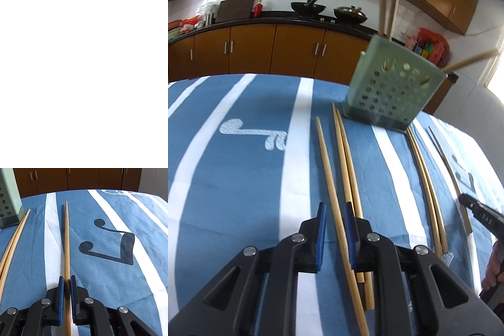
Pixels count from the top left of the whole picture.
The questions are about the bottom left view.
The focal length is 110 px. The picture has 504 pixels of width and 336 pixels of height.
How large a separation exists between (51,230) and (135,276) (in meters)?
0.153

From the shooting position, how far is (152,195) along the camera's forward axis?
37.4 centimetres

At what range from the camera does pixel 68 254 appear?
0.149 metres

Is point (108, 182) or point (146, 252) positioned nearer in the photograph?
point (146, 252)

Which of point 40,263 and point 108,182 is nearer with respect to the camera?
point 40,263

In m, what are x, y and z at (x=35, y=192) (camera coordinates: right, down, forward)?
(-0.547, -0.713, 1.080)

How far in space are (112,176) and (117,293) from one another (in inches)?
60.65

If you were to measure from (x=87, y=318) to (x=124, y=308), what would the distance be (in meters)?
0.028

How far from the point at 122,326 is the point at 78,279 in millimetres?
83

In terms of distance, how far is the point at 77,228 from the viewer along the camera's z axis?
0.628 feet

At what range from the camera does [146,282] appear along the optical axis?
5.18 inches

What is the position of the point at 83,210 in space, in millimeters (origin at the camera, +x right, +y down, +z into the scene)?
(1, -90, 233)

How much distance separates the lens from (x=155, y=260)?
0.155 metres

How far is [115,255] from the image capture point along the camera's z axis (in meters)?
0.158

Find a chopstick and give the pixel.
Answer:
(66, 243)

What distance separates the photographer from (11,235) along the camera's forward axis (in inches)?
6.89

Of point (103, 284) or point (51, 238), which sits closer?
point (103, 284)

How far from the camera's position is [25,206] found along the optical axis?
24.3 cm
